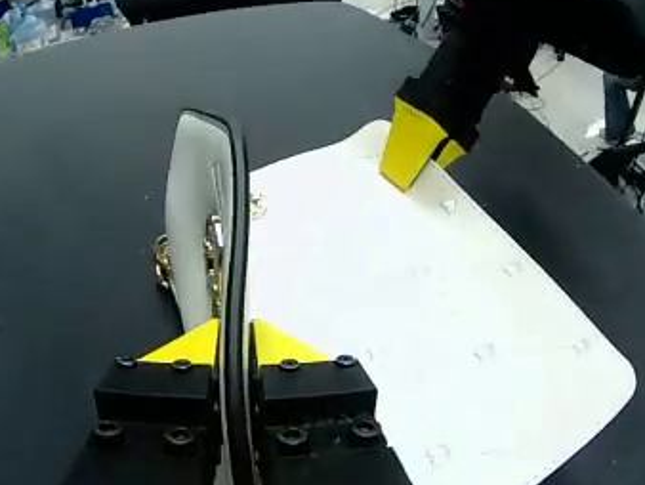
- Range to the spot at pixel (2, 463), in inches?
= 5.1
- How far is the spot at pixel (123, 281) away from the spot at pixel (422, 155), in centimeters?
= 18.2
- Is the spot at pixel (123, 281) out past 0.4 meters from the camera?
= no
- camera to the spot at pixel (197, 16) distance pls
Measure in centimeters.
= 60.8
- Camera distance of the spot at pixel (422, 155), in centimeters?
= 19.9
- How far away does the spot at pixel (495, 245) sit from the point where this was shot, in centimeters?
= 17.9
